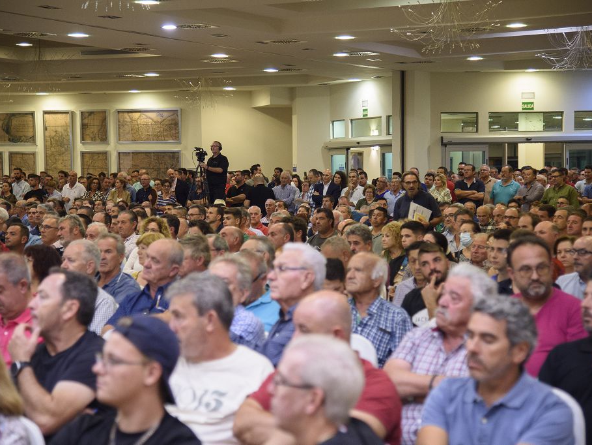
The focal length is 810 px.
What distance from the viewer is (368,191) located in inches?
519

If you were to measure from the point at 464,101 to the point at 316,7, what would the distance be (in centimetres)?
805

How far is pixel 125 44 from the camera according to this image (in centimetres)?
1458

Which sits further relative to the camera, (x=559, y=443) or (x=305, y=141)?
(x=305, y=141)

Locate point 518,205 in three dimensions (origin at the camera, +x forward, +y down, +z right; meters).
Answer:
(11.27, -0.24, 3.12)

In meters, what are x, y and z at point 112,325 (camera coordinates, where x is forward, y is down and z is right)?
(4.72, 0.60, -1.08)

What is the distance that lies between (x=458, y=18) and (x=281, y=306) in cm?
758

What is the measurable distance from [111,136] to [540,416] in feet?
71.0

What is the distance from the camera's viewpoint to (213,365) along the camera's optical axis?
10.4 ft

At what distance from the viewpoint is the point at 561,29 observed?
13353mm

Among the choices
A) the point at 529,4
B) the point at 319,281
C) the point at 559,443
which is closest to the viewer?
the point at 559,443

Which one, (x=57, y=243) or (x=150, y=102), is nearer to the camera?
(x=57, y=243)

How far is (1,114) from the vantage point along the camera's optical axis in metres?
23.5

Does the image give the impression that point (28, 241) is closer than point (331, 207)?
Yes

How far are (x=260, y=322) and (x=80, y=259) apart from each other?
6.03 ft

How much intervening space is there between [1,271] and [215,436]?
1.79 meters

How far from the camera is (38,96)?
2326 cm

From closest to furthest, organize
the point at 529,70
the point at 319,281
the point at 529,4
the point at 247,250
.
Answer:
the point at 319,281 → the point at 247,250 → the point at 529,4 → the point at 529,70

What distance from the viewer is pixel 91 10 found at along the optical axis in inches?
434

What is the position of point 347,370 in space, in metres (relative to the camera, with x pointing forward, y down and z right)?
(2.10, 0.39, 0.13)

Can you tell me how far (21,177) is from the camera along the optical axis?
18.4 meters

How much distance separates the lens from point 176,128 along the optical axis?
2289cm

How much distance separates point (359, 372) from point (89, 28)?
11.6 metres
